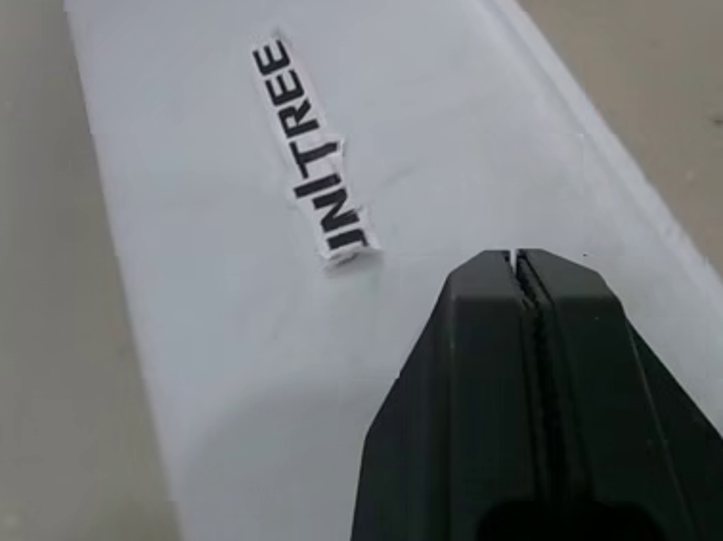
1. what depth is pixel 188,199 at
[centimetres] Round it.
13 centimetres
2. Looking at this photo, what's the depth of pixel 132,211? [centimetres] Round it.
14 centimetres
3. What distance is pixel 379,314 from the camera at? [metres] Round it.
0.11 metres
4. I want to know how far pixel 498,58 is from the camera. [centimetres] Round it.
12 centimetres
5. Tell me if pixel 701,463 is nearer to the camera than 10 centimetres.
yep
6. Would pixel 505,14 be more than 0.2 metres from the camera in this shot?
nope
